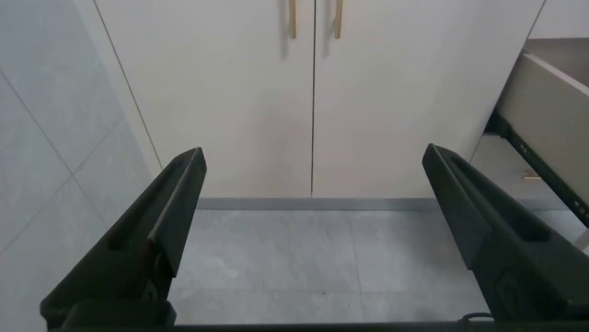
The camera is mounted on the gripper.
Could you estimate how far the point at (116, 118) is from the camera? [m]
Around 0.672 meters
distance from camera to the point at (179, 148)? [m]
Around 0.774 meters
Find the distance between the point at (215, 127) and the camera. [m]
Around 0.732 meters
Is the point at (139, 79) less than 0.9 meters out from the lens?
Yep
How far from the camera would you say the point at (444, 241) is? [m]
Around 0.909 meters
